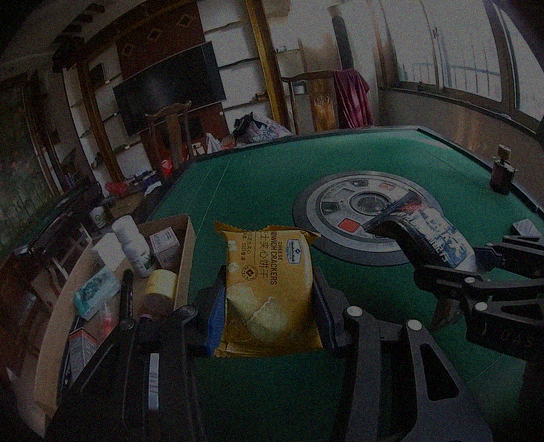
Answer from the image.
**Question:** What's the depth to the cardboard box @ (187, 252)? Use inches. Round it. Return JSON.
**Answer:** {"estimate_in": 9}

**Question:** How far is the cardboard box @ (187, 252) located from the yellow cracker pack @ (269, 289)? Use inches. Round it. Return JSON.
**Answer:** {"estimate_in": 7}

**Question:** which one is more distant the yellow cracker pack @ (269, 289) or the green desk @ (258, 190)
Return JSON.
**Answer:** {"estimate": "green desk"}

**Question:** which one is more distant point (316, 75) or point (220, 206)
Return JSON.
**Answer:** {"estimate": "point (316, 75)"}

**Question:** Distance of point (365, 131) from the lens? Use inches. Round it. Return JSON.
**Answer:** {"estimate_in": 23}

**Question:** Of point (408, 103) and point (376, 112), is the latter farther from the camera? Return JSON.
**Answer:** {"estimate": true}

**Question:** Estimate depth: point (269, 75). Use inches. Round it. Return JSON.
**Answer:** {"estimate_in": 69}

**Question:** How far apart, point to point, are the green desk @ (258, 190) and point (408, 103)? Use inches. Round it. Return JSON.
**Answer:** {"estimate_in": 71}

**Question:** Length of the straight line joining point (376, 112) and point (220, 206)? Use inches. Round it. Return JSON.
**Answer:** {"estimate_in": 81}

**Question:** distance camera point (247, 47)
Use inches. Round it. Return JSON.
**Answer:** {"estimate_in": 63}

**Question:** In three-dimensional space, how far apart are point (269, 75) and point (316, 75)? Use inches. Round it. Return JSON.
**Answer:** {"estimate_in": 38}

